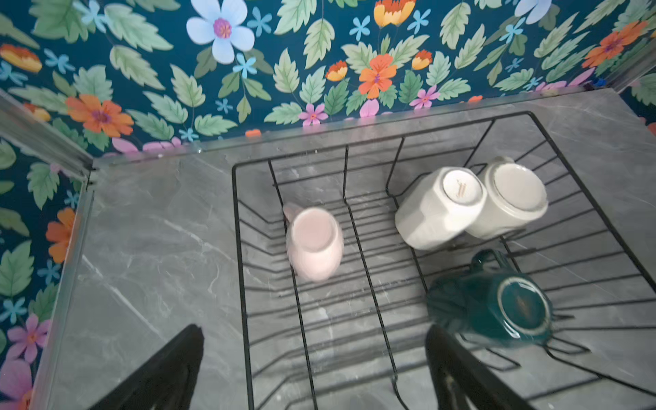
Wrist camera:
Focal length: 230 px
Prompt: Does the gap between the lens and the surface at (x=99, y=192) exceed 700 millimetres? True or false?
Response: False.

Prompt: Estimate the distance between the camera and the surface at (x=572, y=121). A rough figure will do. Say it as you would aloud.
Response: Four hundred eighty-seven millimetres.

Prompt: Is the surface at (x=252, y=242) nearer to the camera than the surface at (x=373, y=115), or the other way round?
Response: The surface at (x=252, y=242).

